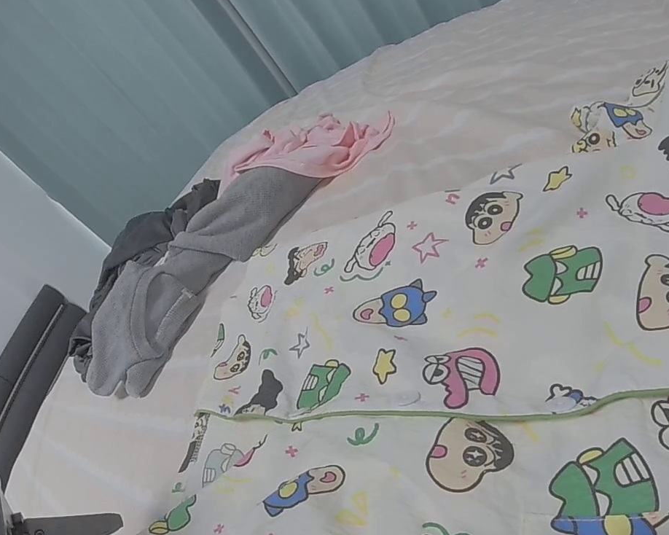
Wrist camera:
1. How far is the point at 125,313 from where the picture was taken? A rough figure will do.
About 19 in.
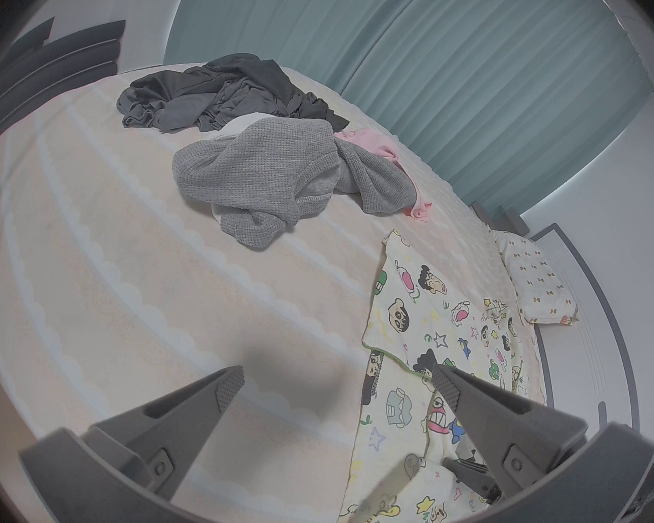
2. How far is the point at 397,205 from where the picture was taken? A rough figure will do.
About 14 in.
